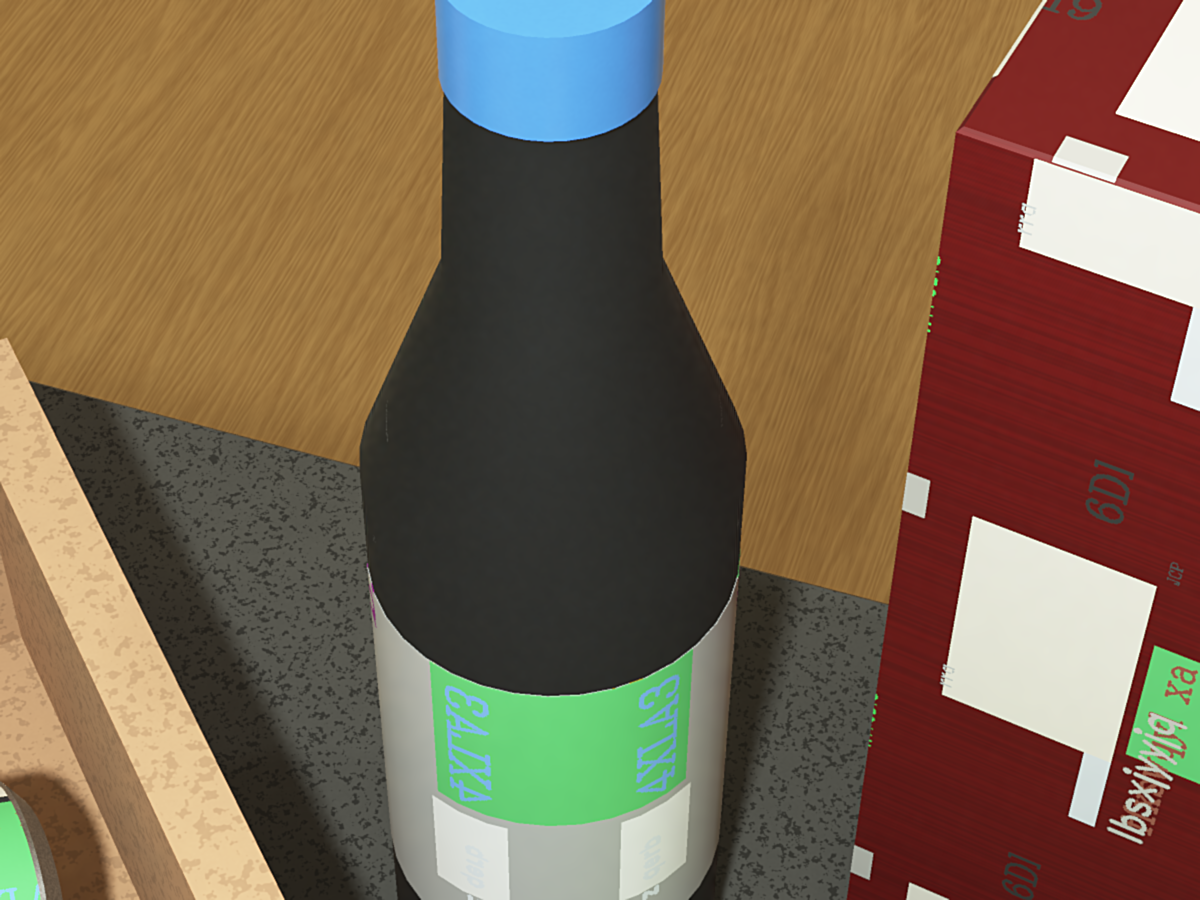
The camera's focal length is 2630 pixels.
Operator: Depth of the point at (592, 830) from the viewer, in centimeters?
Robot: It's roughly 43.2 centimeters from the lens.
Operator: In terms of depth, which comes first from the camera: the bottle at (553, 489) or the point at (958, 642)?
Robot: Looks like the bottle at (553, 489).
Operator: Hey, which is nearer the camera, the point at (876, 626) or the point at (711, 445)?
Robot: It looks like the point at (711, 445) is nearer.
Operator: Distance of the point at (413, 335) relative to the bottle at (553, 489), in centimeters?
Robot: My estimate is 3.2 centimeters.
